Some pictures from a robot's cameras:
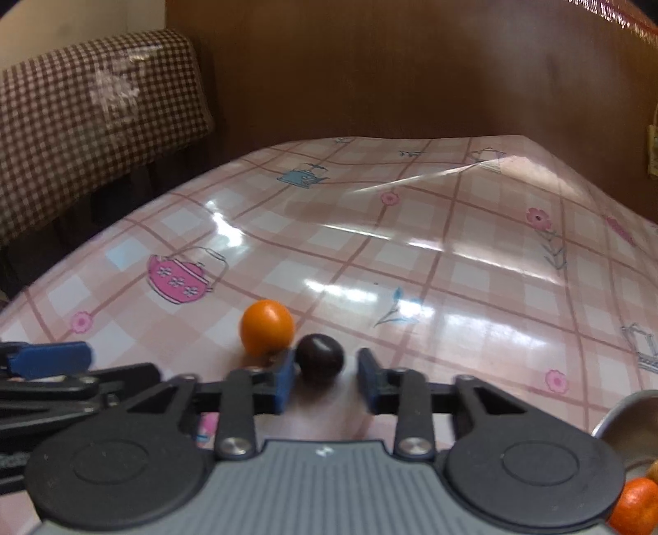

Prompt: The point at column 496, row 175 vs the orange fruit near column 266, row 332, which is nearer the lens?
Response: orange fruit near column 266, row 332

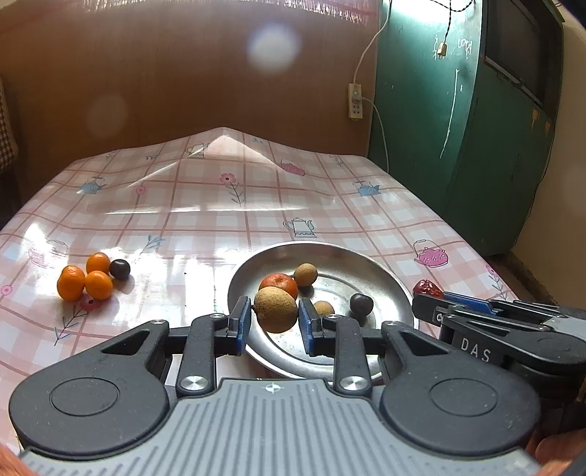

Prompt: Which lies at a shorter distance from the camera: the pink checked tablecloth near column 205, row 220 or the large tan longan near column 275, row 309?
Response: large tan longan

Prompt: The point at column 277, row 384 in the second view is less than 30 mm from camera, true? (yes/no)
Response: No

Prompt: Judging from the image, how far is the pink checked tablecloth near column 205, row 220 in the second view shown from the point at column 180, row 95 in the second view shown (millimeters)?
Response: 663

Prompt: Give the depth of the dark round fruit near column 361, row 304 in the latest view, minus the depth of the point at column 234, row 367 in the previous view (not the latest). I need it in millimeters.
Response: 99

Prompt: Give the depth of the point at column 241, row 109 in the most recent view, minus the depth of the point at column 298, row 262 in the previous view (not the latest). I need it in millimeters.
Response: 650

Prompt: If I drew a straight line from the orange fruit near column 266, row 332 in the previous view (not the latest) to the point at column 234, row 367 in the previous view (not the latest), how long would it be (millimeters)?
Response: 32

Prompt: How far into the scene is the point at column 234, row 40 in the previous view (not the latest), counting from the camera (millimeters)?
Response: 696

